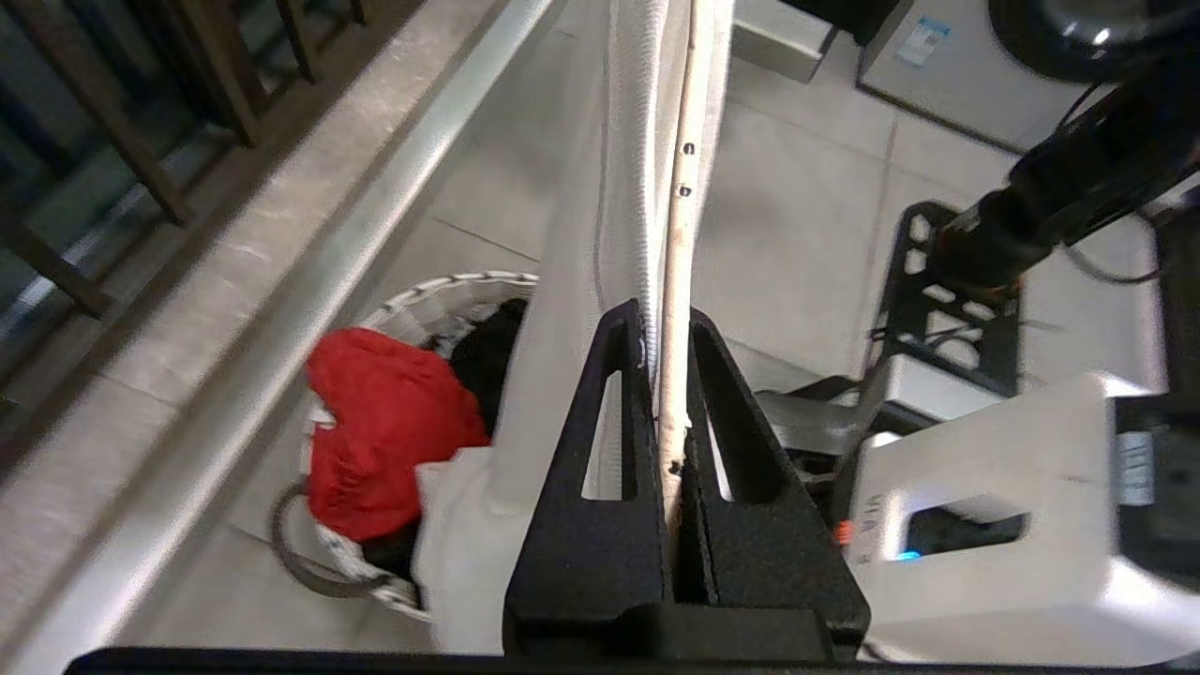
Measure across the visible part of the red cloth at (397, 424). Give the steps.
Physical size ≈ 19.1 cm
Opposite edges: (397, 341), (398, 528)
Size in pixels = √((398 − 397)² + (528 − 341)²) = 187 px
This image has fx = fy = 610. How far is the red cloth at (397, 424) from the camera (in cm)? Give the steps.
Depth = focal length × physical size / size in pixels = 610 × 19.1 / 187 = 62.3 cm
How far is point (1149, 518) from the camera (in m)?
0.298
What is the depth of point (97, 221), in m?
0.677
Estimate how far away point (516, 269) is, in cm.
115.6
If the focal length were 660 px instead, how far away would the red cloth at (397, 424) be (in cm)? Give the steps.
Depth = focal length × physical size / size in pixels = 660 × 19.1 / 187 = 67.4 cm
